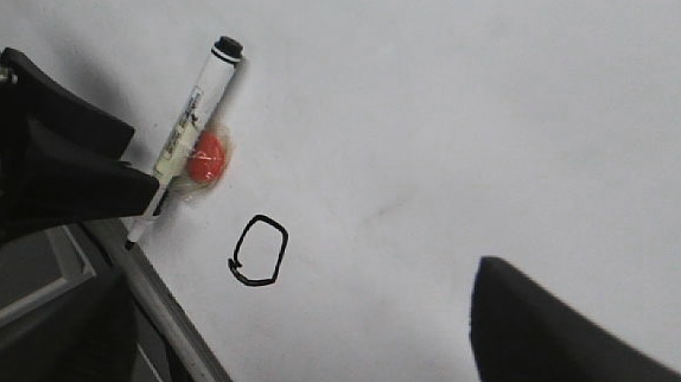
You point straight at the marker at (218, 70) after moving 42 mm to the left and 4 mm up.
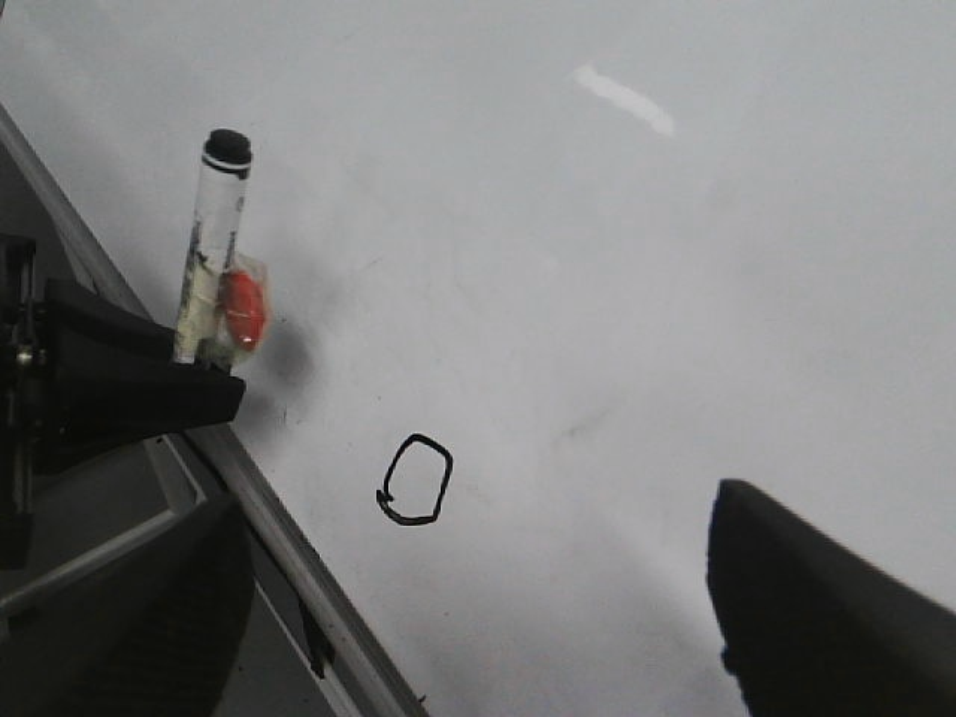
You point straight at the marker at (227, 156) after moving 79 mm to the left and 45 mm up.
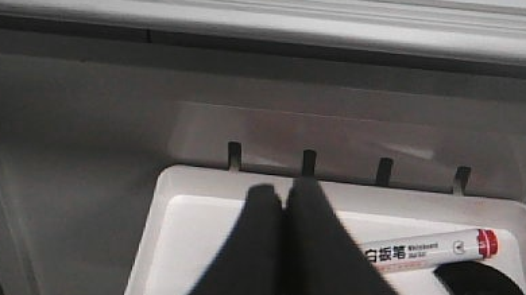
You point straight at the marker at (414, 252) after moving 68 mm to the right and 145 mm down.
